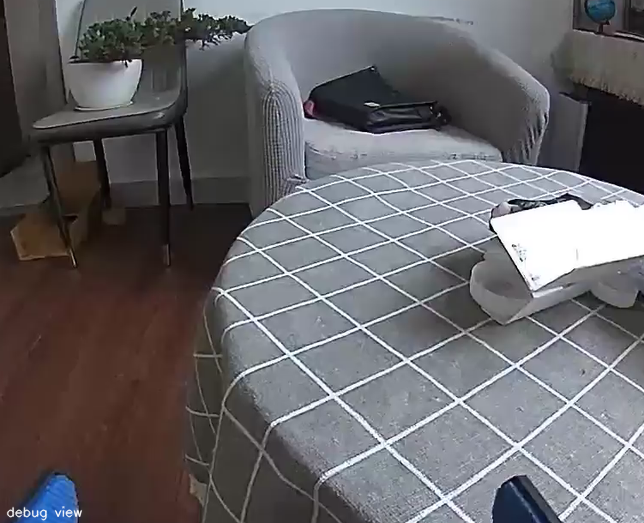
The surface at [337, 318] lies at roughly 0.26 m from the camera.
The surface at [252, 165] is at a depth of 1.28 m.
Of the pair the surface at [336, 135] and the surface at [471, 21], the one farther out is the surface at [471, 21].
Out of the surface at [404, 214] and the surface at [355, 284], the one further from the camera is the surface at [404, 214].
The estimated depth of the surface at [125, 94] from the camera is 1.40 m.
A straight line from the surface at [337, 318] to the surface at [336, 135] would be 1.06 m long.
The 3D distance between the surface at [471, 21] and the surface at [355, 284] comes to 1.63 m.
